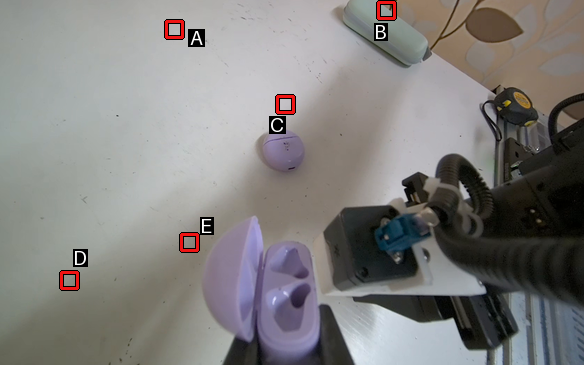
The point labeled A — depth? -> Approximately 13.3 inches.
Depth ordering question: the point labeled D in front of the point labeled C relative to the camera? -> Yes.
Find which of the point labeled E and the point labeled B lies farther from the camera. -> The point labeled B.
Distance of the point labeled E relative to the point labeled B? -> Approximately 21.3 inches.
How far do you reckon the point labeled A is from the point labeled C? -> Approximately 7.5 inches.
